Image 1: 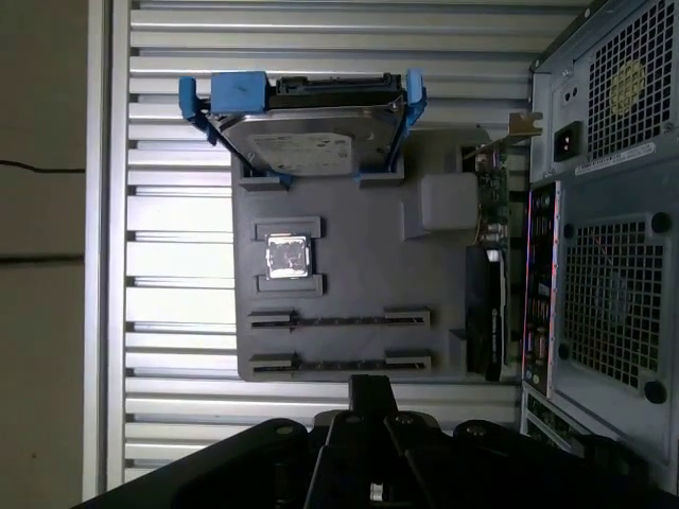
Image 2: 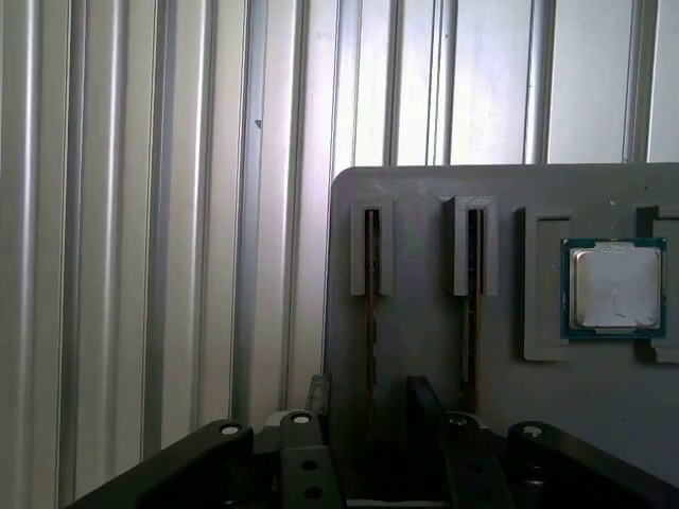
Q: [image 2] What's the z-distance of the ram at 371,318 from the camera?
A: 0.164 m.
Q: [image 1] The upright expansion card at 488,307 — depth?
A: 0.279 m or so.
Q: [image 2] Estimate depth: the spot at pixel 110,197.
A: About 0.184 m from the camera.
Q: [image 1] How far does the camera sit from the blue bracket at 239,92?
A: Its depth is about 0.199 m.
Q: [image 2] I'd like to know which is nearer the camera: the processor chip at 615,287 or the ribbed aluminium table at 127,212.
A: The processor chip is nearer.
